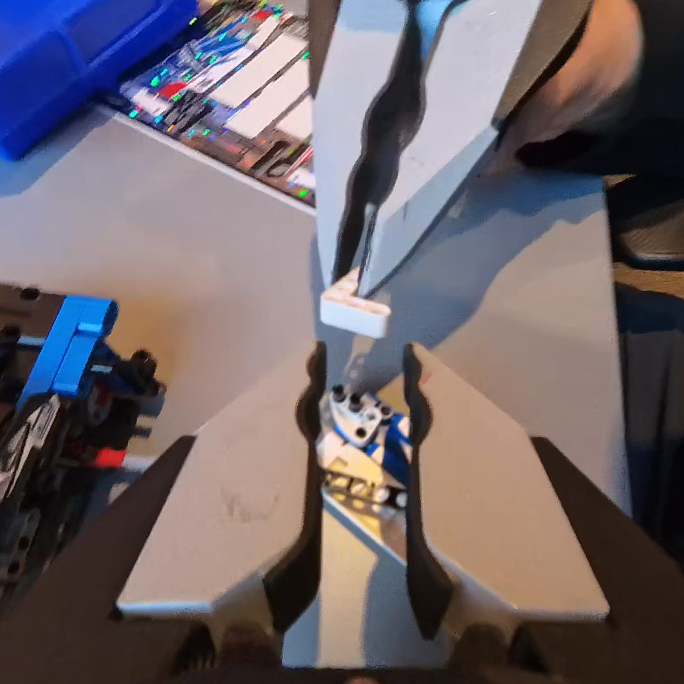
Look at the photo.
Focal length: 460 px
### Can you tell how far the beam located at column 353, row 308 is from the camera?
Roughly 142 millimetres.

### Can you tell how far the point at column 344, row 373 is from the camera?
Roughly 212 millimetres.

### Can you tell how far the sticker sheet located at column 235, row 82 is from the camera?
Roughly 321 millimetres.

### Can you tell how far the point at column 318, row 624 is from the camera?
Roughly 157 millimetres.

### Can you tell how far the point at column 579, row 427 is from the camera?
Roughly 199 millimetres.

